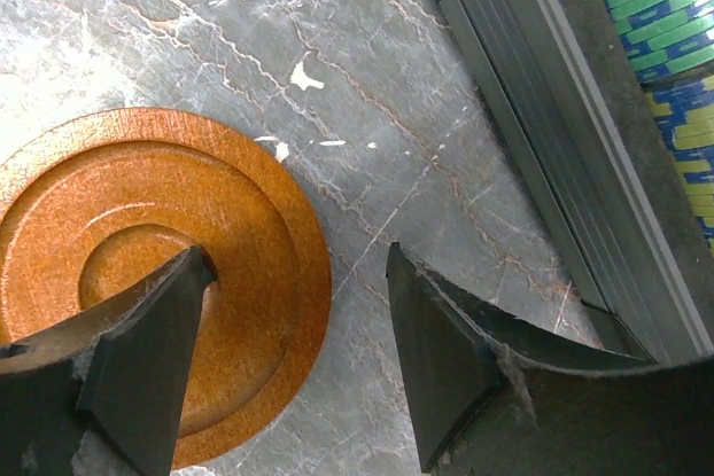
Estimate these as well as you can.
**Question:** You're trying to reach the brown coaster at (141, 182). Move left or right?
(A) right
(B) left
**Answer:** B

**Question:** Find the distance between the brown coaster at (141, 182) and the camera.
(A) 9 centimetres
(B) 25 centimetres
(C) 15 centimetres
(D) 5 centimetres
**Answer:** C

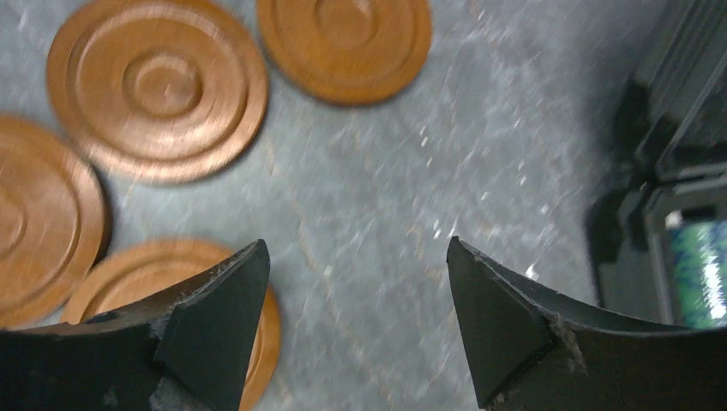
**Question:** You're trying to reach the brown coaster at (158, 74). Move left or right?
(A) right
(B) left
**Answer:** B

**Question:** Find the distance between the brown coaster at (158, 74) and the camera.
(A) 29 centimetres
(B) 20 centimetres
(C) 57 centimetres
(D) 41 centimetres
**Answer:** B

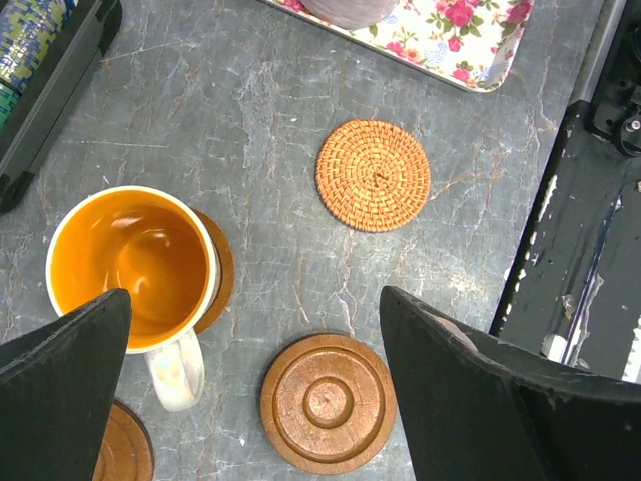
**Question:** You're trying to reach the wooden coaster at (374, 174). Move left or right?
(A) left
(B) right
**Answer:** B

**Question:** Find the distance between the floral tray at (453, 37) and the camera.
(A) 18 centimetres
(B) 39 centimetres
**Answer:** B

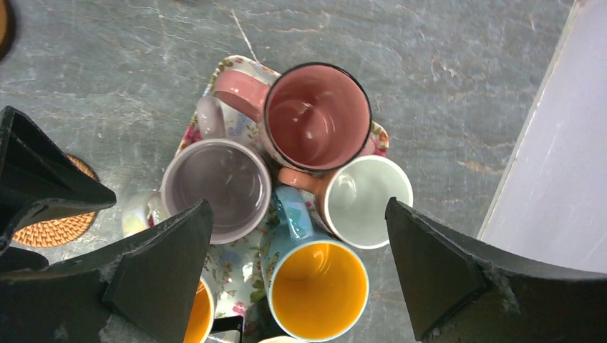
**Question:** You're trying to reach the woven orange-tan coaster at (47, 234). Move left or right?
(A) right
(B) left
**Answer:** B

**Question:** Find the distance between the woven orange-tan coaster at (47, 234) and the camera.
(A) 32 centimetres
(B) 20 centimetres
**Answer:** A

